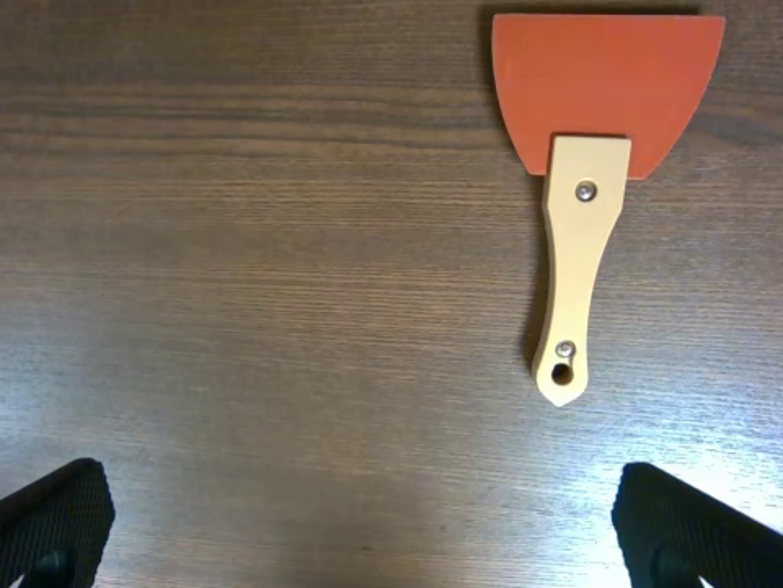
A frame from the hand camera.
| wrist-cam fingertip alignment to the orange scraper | right by 4 inches / up by 2 inches |
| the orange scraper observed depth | 9 inches |
